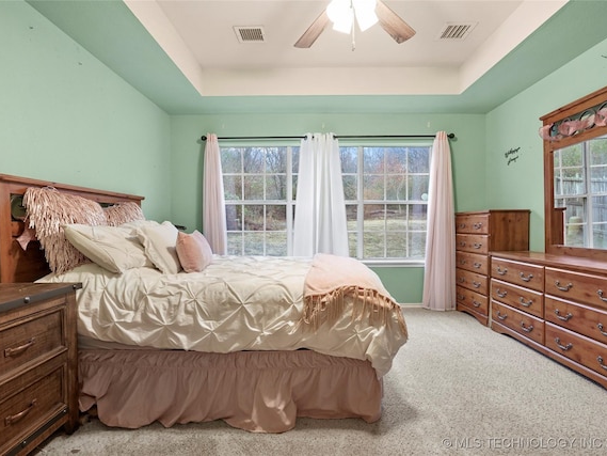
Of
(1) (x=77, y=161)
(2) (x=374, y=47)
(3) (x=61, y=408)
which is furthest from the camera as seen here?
(2) (x=374, y=47)

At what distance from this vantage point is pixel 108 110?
2.45m

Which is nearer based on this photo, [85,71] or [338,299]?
[338,299]

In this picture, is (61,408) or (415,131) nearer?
(61,408)

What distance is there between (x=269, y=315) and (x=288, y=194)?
7.82 feet

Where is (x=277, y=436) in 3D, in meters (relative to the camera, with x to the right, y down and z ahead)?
(-0.13, 1.04, 1.44)

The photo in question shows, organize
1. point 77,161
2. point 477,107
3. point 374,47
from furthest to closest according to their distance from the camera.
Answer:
point 477,107
point 374,47
point 77,161

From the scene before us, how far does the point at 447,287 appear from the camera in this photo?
3478 millimetres

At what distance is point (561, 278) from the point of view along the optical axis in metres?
2.13

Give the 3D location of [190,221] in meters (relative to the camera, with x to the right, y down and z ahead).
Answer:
(-1.45, -0.08, 3.66)

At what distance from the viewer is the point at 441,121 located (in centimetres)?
366

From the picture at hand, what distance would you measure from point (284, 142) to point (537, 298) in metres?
2.93

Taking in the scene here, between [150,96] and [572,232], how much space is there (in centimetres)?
425

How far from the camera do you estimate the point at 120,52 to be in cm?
223

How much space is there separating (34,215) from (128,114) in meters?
1.58

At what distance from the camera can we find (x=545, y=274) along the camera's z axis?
2.27 meters

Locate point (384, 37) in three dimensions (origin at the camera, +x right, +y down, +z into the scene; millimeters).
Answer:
(718, -1688, 2588)

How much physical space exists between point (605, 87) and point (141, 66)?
366cm

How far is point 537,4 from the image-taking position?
2060 mm

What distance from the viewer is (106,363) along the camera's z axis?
1.53 meters

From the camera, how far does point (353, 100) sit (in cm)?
324

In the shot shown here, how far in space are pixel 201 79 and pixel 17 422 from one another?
119 inches

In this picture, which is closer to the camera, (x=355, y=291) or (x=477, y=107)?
(x=355, y=291)
